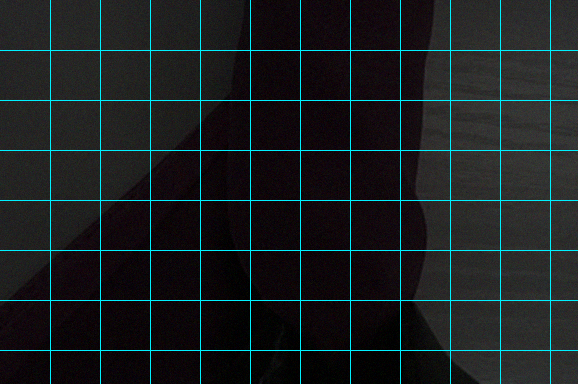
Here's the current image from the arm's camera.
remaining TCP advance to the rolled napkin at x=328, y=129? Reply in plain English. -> About 17 mm, forward only.
